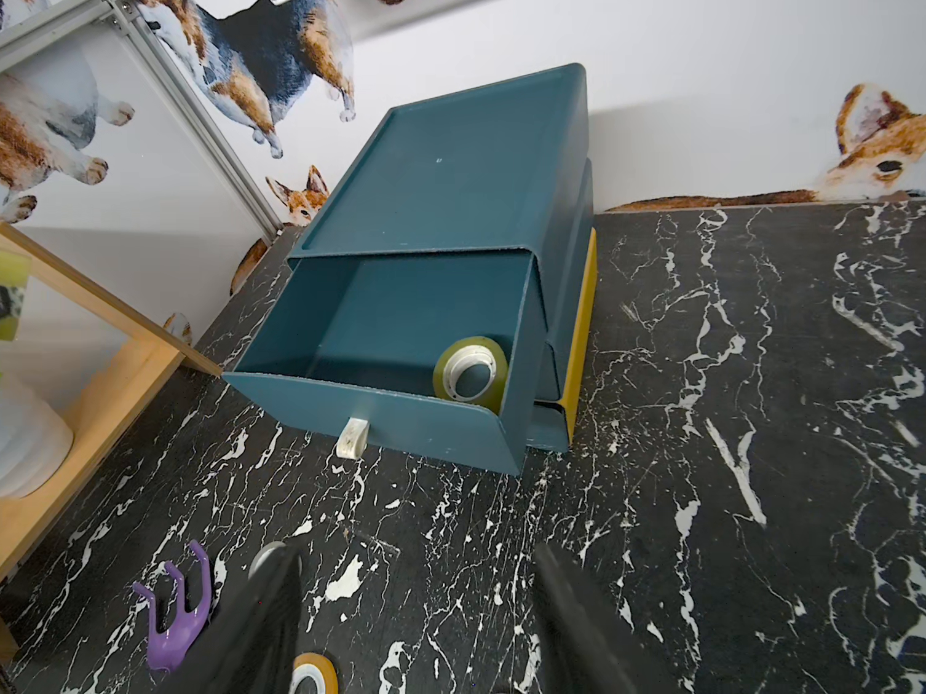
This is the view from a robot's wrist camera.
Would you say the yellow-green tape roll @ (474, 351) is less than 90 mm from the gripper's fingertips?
no
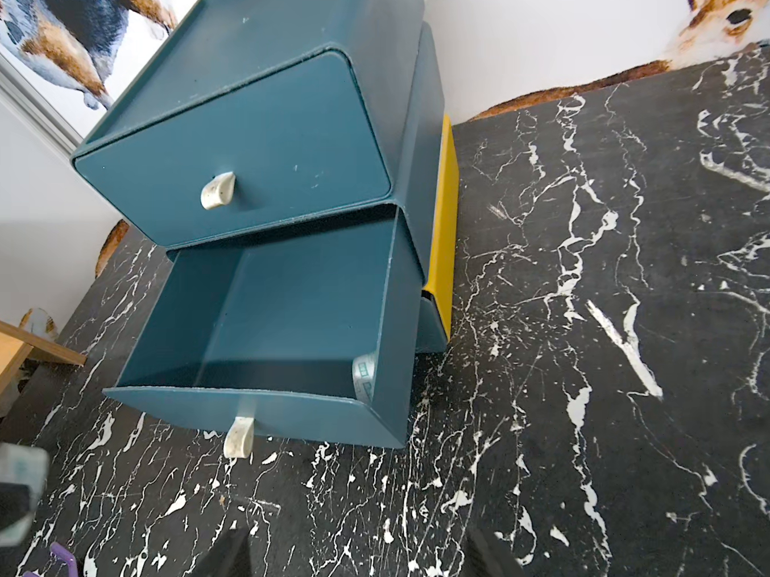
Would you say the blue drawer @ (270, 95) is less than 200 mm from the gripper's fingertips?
yes
